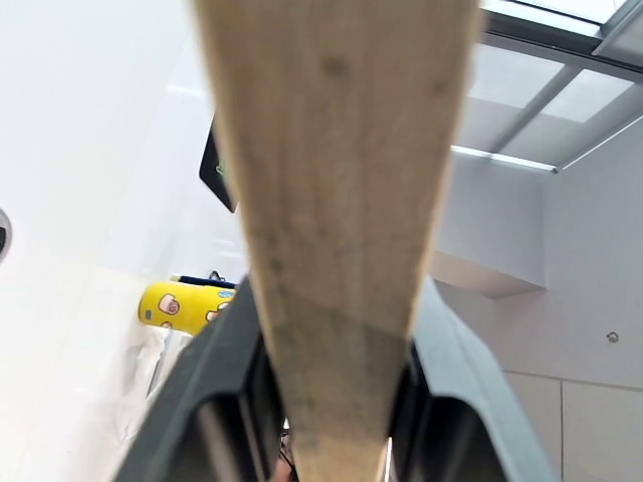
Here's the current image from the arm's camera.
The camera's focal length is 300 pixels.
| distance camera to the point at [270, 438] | 2.6 inches |
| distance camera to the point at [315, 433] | 2.8 inches |
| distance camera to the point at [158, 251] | 19.2 inches |
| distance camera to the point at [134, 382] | 19.2 inches |
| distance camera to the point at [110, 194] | 13.8 inches |
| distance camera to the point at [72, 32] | 10.2 inches |
